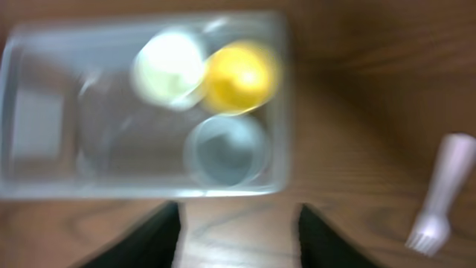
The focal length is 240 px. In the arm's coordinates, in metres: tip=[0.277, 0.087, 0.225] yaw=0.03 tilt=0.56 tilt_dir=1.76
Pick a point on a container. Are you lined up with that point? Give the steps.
Container: pixel (44, 118)
Spot straight below the gripper: (254, 180)
Gap right in the picture ≈ -0.325 m
Gap up in the picture ≈ 0.091 m
Picture right, in the arm's axes = (cos(yaw), sin(yaw)) = (cos(0.03), sin(0.03)) = (1.000, 0.030)
Picture up, in the arm's axes = (-sin(yaw), cos(yaw)) = (-0.030, 1.000)
Move = gap right × picture right + gap up × picture up = -0.325 × (1.000, 0.030) + 0.091 × (-0.030, 1.000) = (-0.328, 0.081) m
Target = tip + move = (0.277, 0.087) + (-0.328, 0.081) = (-0.051, 0.168) m
Distance to move = √((-0.328)² + 0.081²) = 0.338 m
Lined up (within 0.02 m)? 0.338 ≥ 0.02, so no
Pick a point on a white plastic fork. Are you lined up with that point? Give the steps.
White plastic fork: pixel (442, 194)
Spot straight below the gripper: (254, 180)
Gap right in the picture ≈ 0.240 m
Gap up in the picture ≈ -0.016 m
Picture right, in the arm's axes = (cos(yaw), sin(yaw)) = (cos(0.03), sin(0.03)) = (1.000, 0.030)
Picture up, in the arm's axes = (-sin(yaw), cos(yaw)) = (-0.030, 1.000)
Move = gap right × picture right + gap up × picture up = 0.240 × (1.000, 0.030) + (-0.016) × (-0.030, 1.000) = (0.240, -0.009) m
Target = tip + move = (0.277, 0.087) + (0.240, -0.009) = (0.517, 0.078) m
Distance to move = √(0.240² + (-0.009)²) = 0.240 m
Lined up (within 0.02 m)? 0.240 ≥ 0.02, so no
